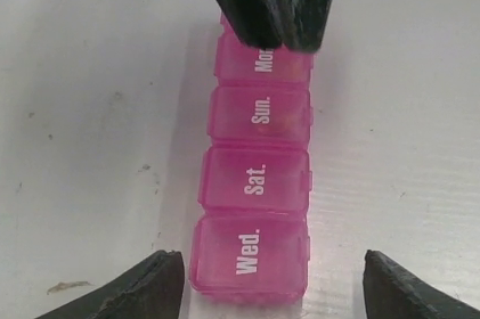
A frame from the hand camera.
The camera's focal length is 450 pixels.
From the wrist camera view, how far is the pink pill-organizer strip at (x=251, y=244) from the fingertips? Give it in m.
0.009 m.
